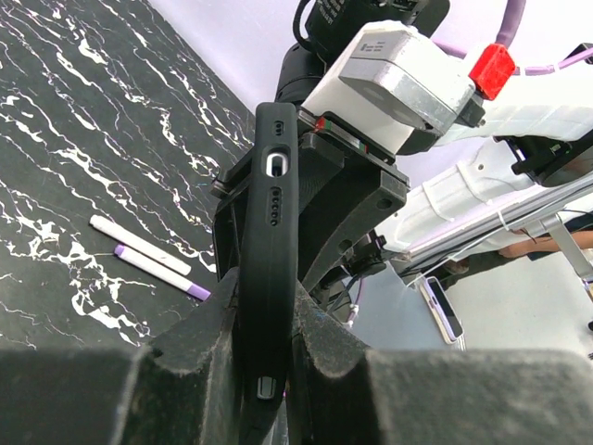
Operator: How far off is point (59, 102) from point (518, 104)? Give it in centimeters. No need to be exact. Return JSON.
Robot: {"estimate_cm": 47}
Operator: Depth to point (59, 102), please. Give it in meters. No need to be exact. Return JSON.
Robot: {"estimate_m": 0.44}
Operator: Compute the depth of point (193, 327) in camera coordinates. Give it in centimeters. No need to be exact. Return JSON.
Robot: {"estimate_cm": 8}
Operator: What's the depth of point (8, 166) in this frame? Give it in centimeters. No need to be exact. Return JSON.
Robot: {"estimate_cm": 36}
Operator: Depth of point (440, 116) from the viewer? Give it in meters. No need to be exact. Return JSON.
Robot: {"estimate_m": 0.17}
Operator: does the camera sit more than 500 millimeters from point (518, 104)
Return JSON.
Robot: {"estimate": false}
